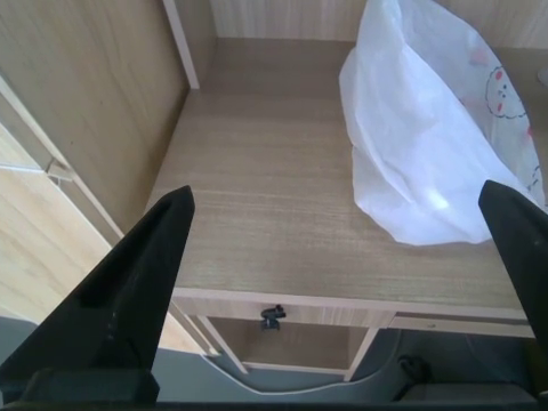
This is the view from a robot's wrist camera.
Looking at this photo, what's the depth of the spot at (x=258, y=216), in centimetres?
around 44 cm

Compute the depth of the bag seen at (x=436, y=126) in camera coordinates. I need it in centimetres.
around 36 cm

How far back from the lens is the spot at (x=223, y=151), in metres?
around 0.51 m

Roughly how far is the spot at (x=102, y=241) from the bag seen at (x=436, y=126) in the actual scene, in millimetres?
around 400 mm

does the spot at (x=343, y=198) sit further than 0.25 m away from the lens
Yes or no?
yes

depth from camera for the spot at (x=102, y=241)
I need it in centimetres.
around 47 cm

